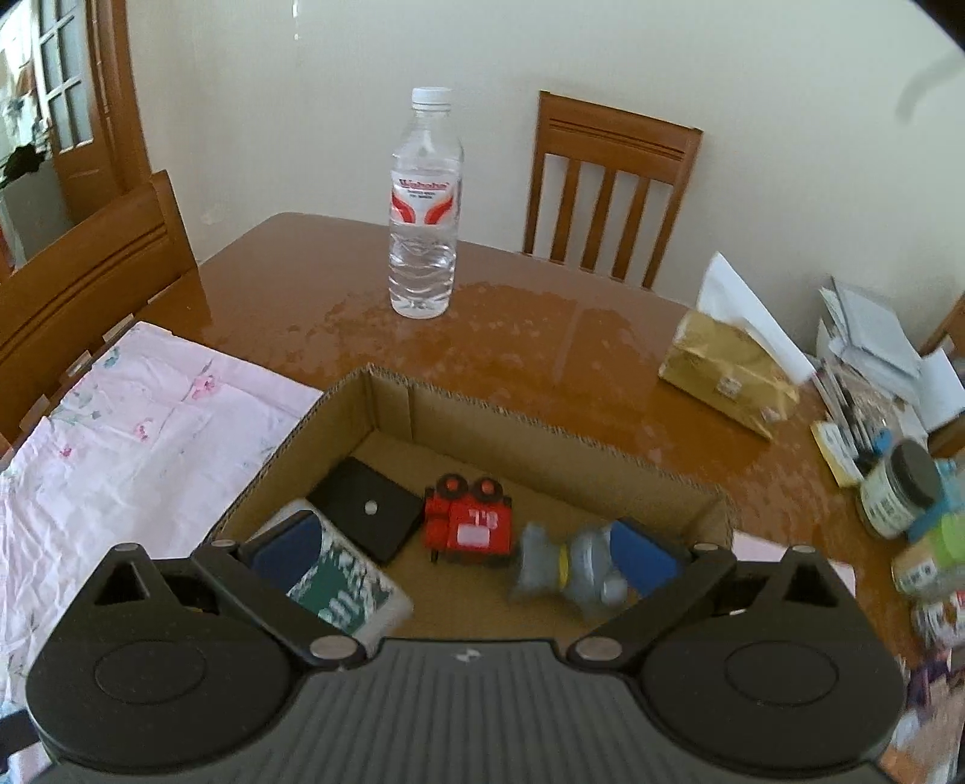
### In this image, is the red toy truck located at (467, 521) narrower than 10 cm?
Yes.

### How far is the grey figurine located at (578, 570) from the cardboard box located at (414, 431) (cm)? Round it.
Around 15 cm, point to point.

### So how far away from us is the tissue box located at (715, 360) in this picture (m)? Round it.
0.35 m.

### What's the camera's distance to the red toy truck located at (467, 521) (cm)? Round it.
Roughly 25 cm.

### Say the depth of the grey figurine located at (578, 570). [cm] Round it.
Roughly 22 cm.

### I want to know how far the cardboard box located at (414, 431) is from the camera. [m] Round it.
The cardboard box located at (414, 431) sits about 0.31 m away.

